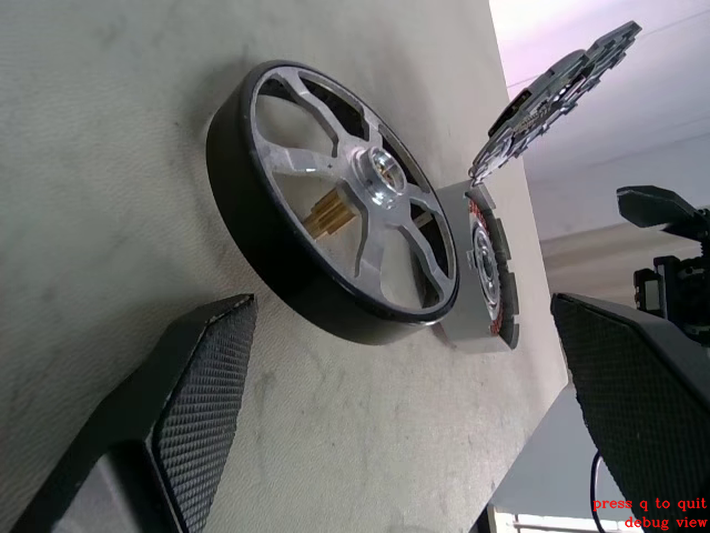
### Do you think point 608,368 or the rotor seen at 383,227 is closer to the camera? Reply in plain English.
That's point 608,368.

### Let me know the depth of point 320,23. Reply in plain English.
I'd say 7.2 inches.

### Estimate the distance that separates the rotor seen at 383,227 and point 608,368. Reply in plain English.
They're about 2.7 inches apart.

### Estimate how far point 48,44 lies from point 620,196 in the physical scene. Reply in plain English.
I'd say 10.1 inches.

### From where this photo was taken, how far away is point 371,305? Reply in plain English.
It's 4.1 inches away.

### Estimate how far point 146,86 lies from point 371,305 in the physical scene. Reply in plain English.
Around 2.9 inches.

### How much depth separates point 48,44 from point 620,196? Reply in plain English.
That's about 6.1 inches.

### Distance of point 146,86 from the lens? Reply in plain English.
Depth: 4.0 inches.

